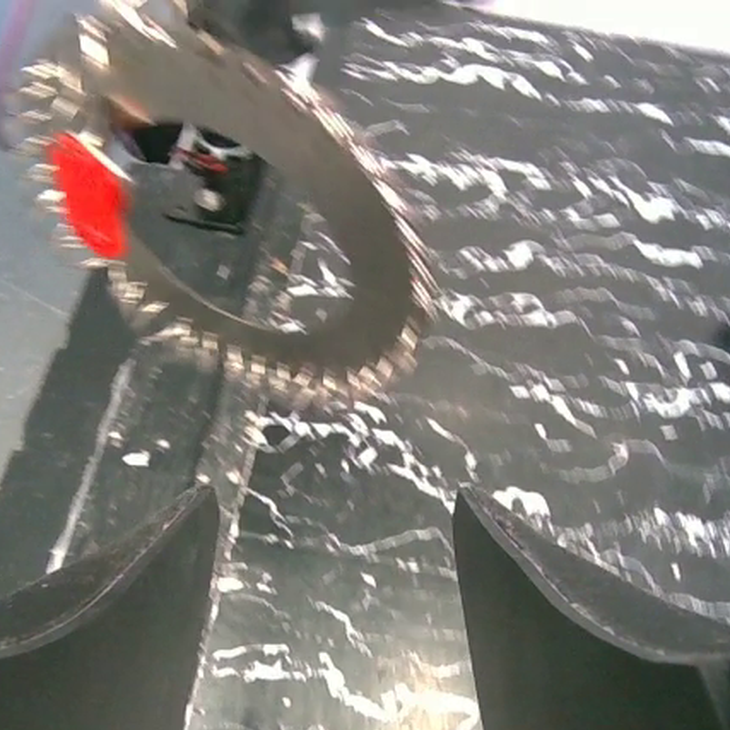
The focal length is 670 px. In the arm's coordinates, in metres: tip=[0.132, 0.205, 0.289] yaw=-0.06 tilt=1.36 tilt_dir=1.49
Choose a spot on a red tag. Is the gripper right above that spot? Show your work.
Red tag: at (94, 197)
Where the gripper would land: (299, 674)
Offset right in the picture: about -0.070 m
Offset up in the picture: about 0.094 m
Picture right, in the arm's axes = (cos(yaw), sin(yaw)) = (cos(-0.06), sin(-0.06)) = (0.998, -0.060)
Picture up, in the arm's axes = (-sin(yaw), cos(yaw)) = (0.060, 0.998)
Move = offset right * picture right + offset up * picture up = -0.070 * (0.998, -0.060) + 0.094 * (0.060, 0.998) = (-0.064, 0.098) m
Goal = tip + move = (0.132, 0.205) + (-0.064, 0.098) = (0.068, 0.303) m
Length of the move = sqrt((-0.064)^2 + 0.098^2) = 0.117 m
Lined up (within 0.02 m)? 0.117 >= 0.02, so no
